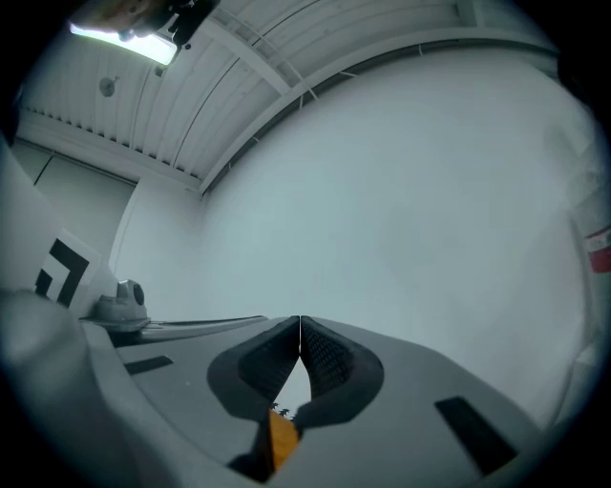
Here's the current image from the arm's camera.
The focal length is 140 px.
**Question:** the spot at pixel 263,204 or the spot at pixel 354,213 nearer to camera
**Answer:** the spot at pixel 354,213

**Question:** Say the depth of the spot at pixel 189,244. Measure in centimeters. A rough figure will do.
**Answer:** 163 cm

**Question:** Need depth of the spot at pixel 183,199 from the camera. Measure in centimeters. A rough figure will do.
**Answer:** 169 cm

